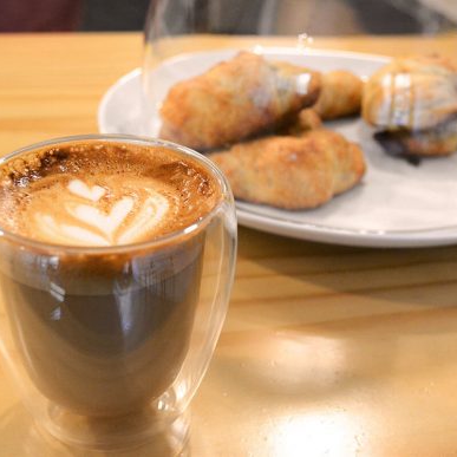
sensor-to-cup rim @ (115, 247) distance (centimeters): 31.0
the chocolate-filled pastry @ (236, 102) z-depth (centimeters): 50.4
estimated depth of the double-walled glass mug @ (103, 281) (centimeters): 31.3
